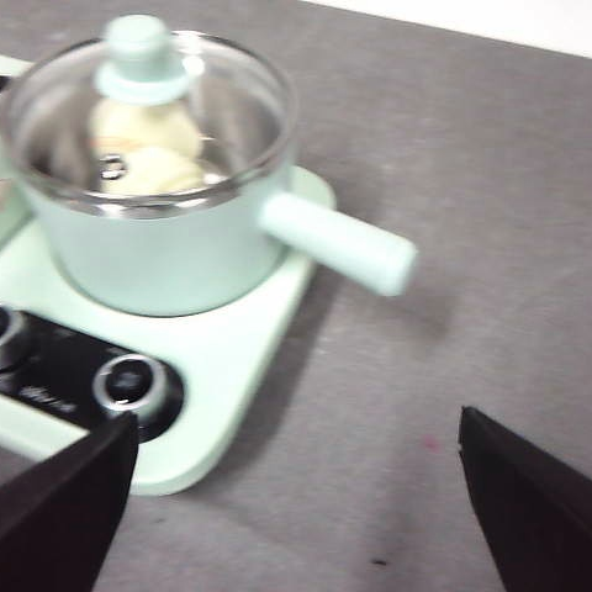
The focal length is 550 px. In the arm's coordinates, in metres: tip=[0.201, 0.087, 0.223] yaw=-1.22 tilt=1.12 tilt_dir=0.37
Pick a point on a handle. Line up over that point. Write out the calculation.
Handle: pixel (337, 242)
Where the gripper would land: below the picture
Offset right in the picture ≈ 0.016 m
Offset up in the picture ≈ 0.149 m
Picture right, in the arm's axes = (cos(yaw), sin(yaw)) = (cos(-1.22), sin(-1.22)) = (0.344, -0.939)
Picture up, in the arm's axes = (-sin(yaw), cos(yaw)) = (0.939, 0.344)
Move = offset right · picture right + offset up · picture up = 0.016 · (0.344, -0.939) + 0.149 · (0.939, 0.344) = (0.145, 0.036) m
Target = tip + move = (0.201, 0.087) + (0.145, 0.036) = (0.346, 0.123) m
Distance to move = √(0.145² + 0.036²) = 0.149 m
Lined up already (within 0.02 m)? 0.149 ≥ 0.02, so no
